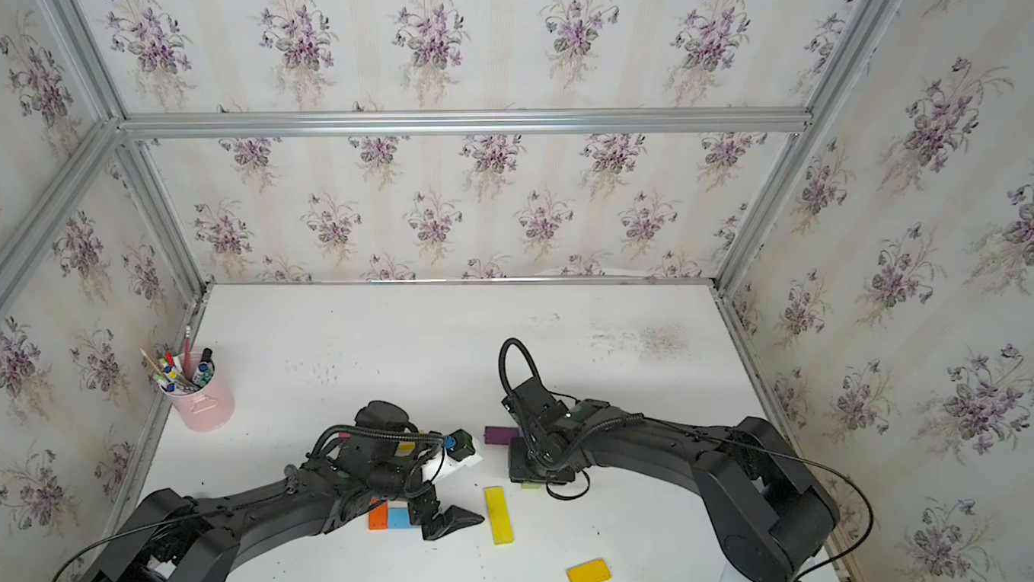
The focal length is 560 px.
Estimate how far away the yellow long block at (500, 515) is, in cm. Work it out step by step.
Physical size ≈ 9.6 cm
Opposite edges: (495, 485), (505, 545)
Size in pixels = √((505 - 495)² + (545 - 485)²) = 61 px
Depth = focal length × physical size / size in pixels = 560 × 9.6 / 61 = 88.1 cm
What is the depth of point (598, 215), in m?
1.174
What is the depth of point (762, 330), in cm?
117.7
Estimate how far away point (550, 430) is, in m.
0.706
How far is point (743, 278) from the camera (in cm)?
123.6
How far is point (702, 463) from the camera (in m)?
0.499
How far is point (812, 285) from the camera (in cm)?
101.9
